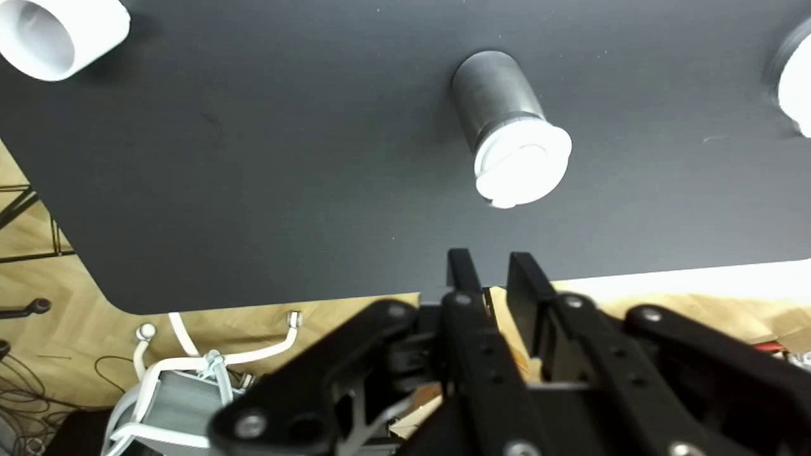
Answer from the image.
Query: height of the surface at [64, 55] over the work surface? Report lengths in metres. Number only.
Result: 0.079
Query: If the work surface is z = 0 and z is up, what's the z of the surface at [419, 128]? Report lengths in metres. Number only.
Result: 0.000
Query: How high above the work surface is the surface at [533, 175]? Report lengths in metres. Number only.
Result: 0.244
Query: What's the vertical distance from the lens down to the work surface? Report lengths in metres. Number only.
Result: 0.632
